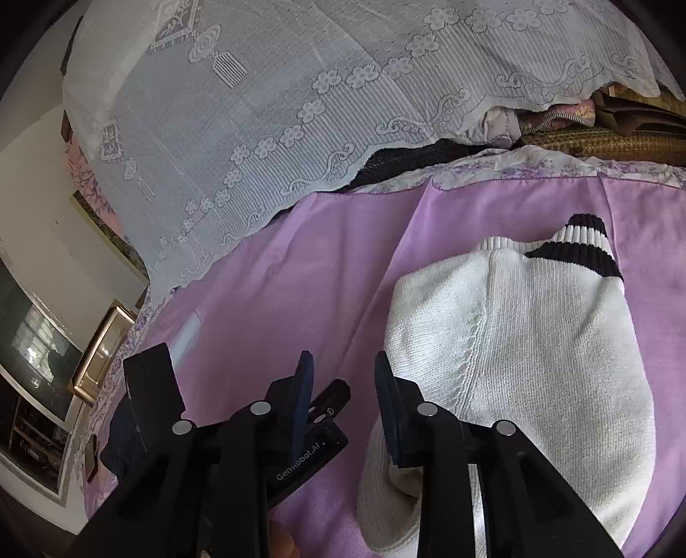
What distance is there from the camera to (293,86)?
0.346m

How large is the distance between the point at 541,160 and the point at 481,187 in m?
0.101

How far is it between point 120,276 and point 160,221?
98.6 centimetres

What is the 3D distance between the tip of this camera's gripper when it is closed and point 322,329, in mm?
158

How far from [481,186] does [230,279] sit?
434 millimetres

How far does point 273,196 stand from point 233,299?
9.18 inches

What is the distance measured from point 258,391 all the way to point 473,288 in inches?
9.14

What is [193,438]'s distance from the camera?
0.061m

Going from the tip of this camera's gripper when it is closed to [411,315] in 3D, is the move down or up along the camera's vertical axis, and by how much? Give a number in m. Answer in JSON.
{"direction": "up", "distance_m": 0.020}

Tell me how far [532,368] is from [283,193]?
50.9cm

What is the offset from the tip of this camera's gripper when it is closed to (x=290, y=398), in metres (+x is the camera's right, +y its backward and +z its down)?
(-0.020, 0.042, 0.001)

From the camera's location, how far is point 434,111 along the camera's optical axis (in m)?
0.328

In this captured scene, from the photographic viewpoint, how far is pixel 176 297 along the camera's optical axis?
2.092ft

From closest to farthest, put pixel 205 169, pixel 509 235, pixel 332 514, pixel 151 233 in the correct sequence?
pixel 332 514, pixel 509 235, pixel 205 169, pixel 151 233

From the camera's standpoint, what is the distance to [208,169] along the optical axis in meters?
0.491

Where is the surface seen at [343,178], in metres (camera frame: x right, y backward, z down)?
(-0.002, -0.450, -0.207)

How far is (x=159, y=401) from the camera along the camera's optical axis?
100 mm

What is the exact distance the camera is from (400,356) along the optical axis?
0.537 feet

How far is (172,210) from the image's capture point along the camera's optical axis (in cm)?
58.7

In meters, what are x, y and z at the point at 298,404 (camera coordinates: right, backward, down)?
(-0.016, -0.086, 0.039)

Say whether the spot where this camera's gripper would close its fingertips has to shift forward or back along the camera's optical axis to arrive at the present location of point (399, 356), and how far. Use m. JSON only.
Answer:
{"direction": "forward", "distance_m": 0.035}

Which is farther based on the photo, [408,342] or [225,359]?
[225,359]

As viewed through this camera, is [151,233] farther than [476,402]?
Yes

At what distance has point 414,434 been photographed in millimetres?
72

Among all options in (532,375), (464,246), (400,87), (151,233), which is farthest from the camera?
(151,233)

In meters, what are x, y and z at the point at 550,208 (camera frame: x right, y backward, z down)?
(0.209, -0.199, -0.085)

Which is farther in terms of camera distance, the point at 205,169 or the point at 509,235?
the point at 205,169
